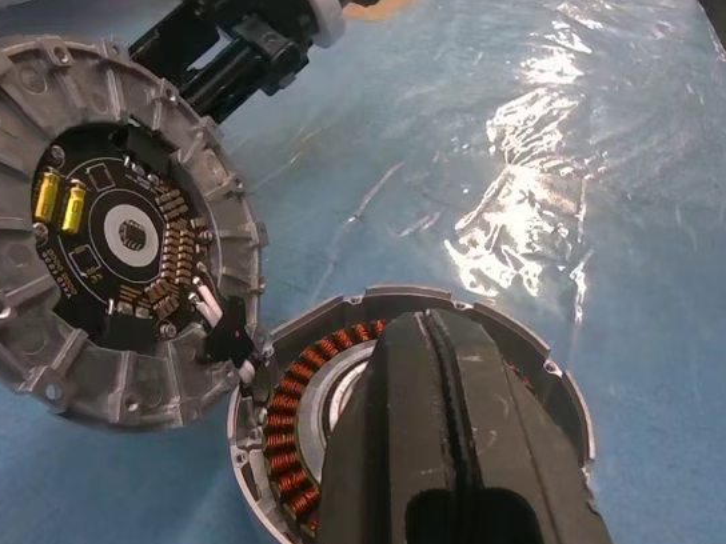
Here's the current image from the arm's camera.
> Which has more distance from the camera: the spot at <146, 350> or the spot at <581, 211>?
the spot at <581, 211>
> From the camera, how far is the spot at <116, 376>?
110 mm
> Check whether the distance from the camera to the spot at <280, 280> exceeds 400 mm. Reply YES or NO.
NO
